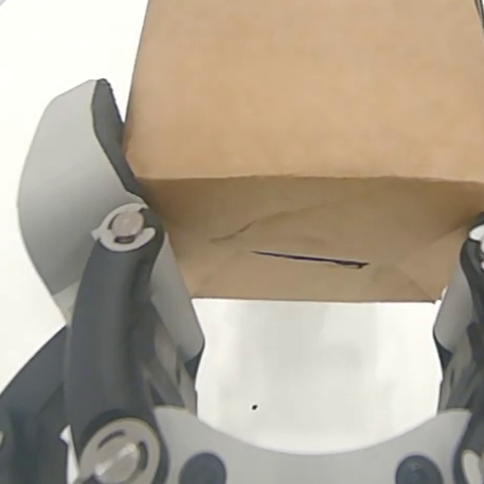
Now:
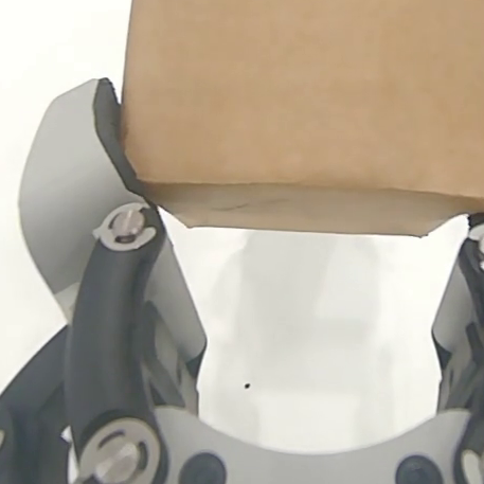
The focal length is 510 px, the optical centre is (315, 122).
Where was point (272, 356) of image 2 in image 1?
[279, 379]
